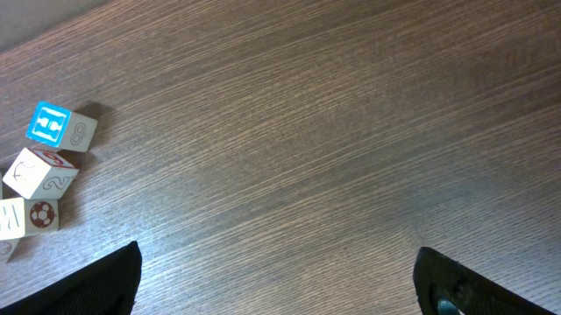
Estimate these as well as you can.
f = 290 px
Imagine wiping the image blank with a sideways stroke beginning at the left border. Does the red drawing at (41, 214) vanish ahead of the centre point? yes
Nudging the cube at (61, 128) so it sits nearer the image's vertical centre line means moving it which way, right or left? right
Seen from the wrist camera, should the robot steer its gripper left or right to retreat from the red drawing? right
